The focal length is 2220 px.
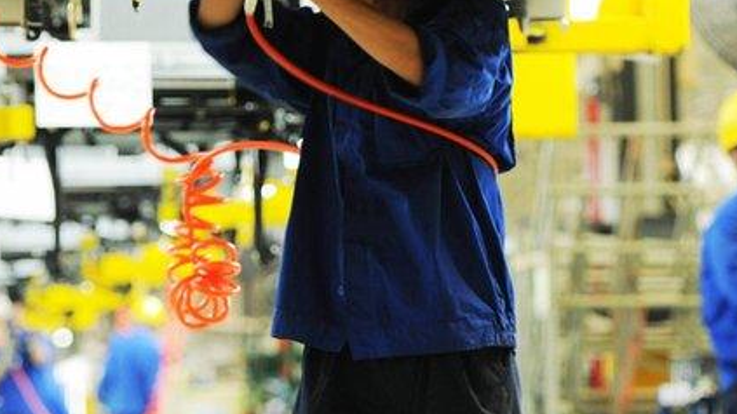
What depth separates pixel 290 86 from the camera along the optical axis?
3.75m

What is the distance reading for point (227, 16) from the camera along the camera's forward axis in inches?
144

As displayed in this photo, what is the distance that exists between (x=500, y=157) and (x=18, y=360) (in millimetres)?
12886

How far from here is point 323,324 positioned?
3.57 metres

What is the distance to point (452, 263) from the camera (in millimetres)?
3558

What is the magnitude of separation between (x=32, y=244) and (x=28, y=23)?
8.27 m

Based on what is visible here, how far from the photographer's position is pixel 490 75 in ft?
11.5

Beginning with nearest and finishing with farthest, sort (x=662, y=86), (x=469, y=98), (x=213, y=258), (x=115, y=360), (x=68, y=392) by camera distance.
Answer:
(x=469, y=98) → (x=213, y=258) → (x=662, y=86) → (x=115, y=360) → (x=68, y=392)

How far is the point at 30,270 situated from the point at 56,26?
31.4ft

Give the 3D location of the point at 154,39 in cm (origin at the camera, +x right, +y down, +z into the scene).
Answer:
(-61, -48, 636)

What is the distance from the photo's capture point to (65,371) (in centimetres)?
3116

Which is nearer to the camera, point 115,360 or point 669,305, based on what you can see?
point 669,305

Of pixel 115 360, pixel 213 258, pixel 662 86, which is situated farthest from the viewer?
pixel 115 360

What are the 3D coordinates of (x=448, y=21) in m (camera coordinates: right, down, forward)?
(0.13, -0.29, 3.49)

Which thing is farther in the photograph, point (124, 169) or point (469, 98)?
point (124, 169)

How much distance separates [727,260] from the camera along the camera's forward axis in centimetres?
683

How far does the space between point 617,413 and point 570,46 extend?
15.8 feet

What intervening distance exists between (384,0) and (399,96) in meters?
0.24

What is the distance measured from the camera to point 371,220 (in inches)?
140

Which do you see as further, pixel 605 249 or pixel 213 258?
pixel 605 249

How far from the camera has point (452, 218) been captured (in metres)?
3.57

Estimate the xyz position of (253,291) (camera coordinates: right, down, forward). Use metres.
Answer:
(-0.90, 0.66, 17.43)

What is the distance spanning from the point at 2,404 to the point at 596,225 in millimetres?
6677
